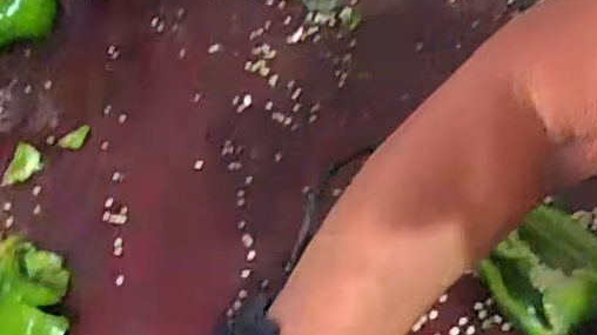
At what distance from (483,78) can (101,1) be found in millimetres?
464

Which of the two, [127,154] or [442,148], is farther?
[127,154]

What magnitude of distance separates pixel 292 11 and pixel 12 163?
0.26 m

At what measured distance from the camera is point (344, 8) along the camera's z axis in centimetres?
62.4

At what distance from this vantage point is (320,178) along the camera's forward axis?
0.49m

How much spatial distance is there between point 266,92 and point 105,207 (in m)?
0.15

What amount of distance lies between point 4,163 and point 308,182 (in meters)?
0.23

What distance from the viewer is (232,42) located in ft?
1.96

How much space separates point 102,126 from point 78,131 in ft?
0.06

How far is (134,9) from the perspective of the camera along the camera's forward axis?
676mm

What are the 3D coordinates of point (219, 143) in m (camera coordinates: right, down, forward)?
(-0.058, -0.017, 0.516)

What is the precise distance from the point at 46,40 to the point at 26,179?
143 millimetres

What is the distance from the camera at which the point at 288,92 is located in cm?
55.3

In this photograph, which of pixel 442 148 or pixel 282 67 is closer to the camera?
pixel 442 148

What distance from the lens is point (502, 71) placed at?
0.947 feet

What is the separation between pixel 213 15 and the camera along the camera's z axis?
0.62 meters

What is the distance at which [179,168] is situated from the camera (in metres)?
0.51

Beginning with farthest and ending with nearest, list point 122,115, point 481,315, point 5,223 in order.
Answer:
point 122,115
point 5,223
point 481,315

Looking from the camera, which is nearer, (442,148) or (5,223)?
(442,148)

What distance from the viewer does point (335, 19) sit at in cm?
61.8

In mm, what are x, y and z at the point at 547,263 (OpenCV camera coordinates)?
(141, 55, 390)

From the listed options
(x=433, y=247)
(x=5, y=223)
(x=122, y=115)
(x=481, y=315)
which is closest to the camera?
(x=433, y=247)

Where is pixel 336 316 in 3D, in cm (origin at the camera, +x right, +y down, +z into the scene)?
(1.5, 5.8, 26.8)
